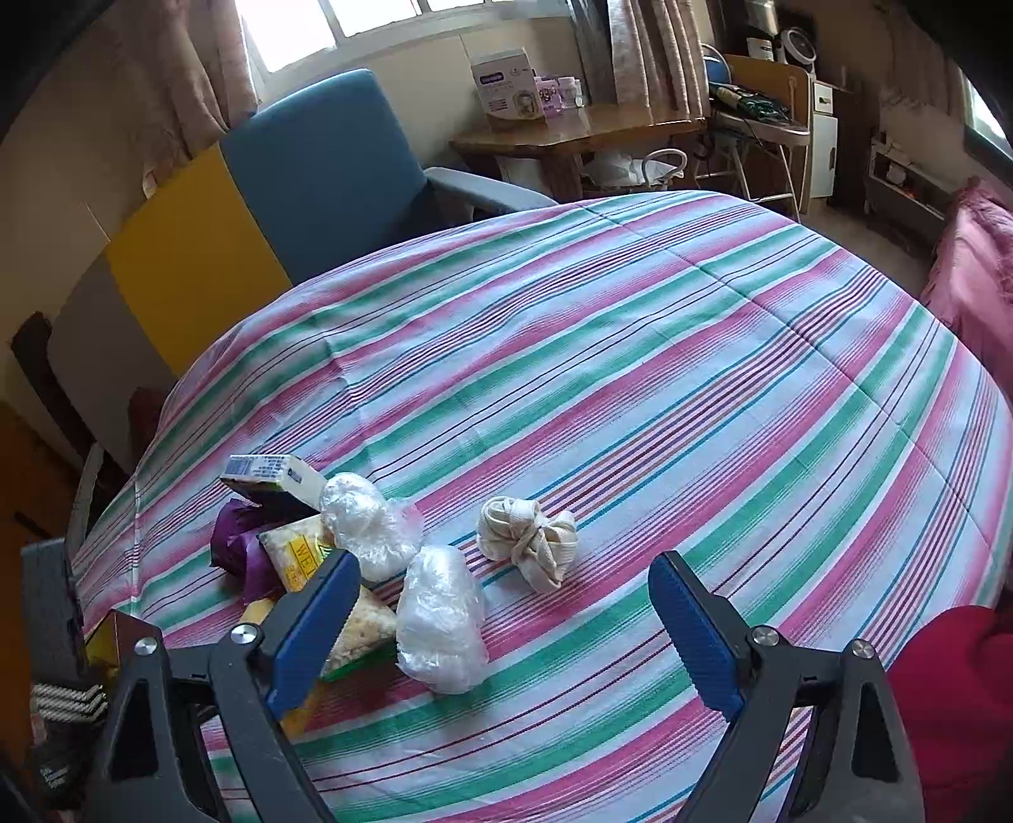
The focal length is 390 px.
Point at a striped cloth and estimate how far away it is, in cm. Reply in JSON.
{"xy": [680, 370], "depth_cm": 24.5}
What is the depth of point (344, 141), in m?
0.595
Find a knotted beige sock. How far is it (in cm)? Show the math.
Position in the image: (515, 530)
Opposite edges: (478, 525), (573, 559)
Apparent size = √((573 - 478)² + (559 - 525)²) = 101 px
Real size ≈ 5.0 cm
Distance from the camera = focal length · real size / apparent size = 390 · 5.0 / 101 = 19.3 cm
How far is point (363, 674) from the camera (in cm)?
18.0
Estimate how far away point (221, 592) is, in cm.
23.4
